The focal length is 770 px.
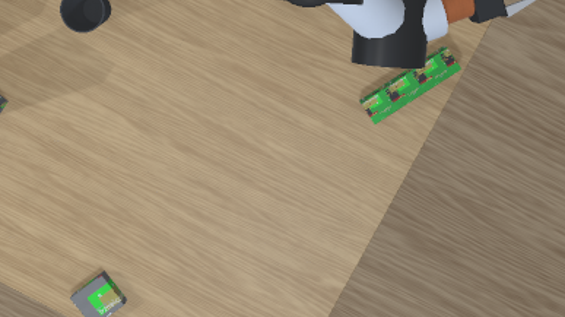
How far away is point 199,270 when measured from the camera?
1519mm

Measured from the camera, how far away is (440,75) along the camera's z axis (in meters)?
1.40

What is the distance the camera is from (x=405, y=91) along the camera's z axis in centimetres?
140.3

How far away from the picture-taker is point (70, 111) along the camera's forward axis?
4.777 ft

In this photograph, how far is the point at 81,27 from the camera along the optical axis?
1353 mm

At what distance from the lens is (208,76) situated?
1440 mm

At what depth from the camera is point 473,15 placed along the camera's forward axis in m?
1.15
